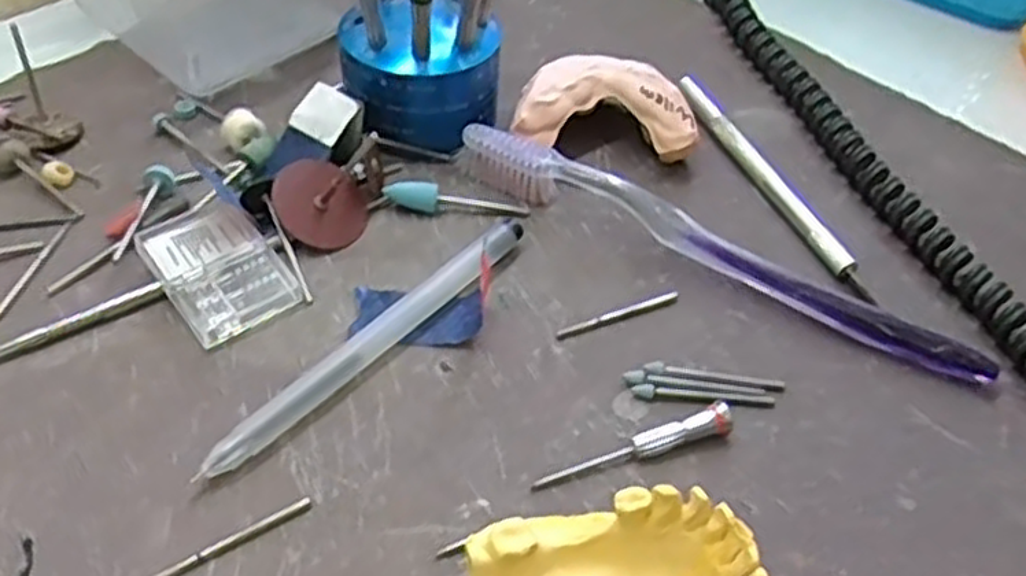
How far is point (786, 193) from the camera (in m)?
0.333
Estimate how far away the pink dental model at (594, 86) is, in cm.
34.2
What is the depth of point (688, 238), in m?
0.293
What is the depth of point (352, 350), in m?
0.267
